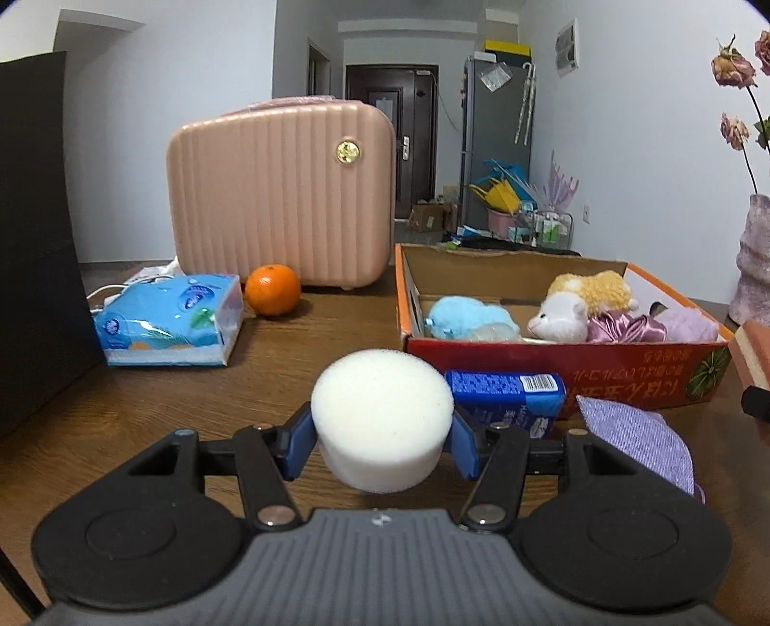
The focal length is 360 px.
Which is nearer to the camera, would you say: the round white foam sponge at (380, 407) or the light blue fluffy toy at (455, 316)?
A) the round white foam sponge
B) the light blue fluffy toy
A
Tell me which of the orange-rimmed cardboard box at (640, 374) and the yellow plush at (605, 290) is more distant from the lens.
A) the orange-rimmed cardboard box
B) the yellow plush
B
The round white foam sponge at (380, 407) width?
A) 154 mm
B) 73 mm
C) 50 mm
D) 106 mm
C
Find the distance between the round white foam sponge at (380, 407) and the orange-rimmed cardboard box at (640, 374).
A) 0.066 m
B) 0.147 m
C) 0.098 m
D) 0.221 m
D
